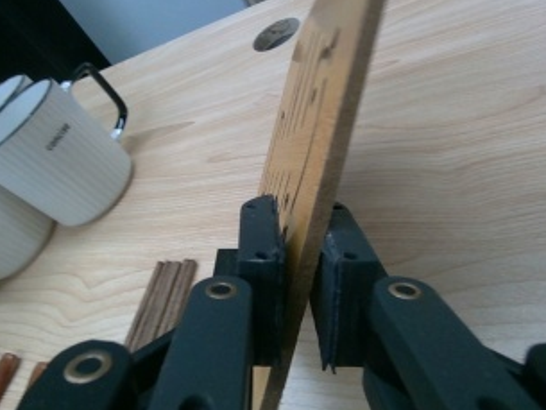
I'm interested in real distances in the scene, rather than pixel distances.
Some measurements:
Q: distance between the point at column 493, row 58 and the point at column 292, row 401? approx. 22 centimetres
Which sits closer to the camera, the point at column 59, row 154 or the point at column 493, row 58, in this frame? the point at column 493, row 58
How far away from the viewer does the point at column 255, row 281 sit? approx. 8 centimetres
Range to the point at column 111, row 196? approx. 32 centimetres
Between the point at column 366, row 264 and the point at column 292, row 401, which is at greater depth? the point at column 292, row 401
How much is the distance from the point at column 59, row 154 to the point at column 111, row 196? approx. 5 centimetres
Could you estimate how far the point at column 346, row 350 is from the camera? approx. 8 centimetres
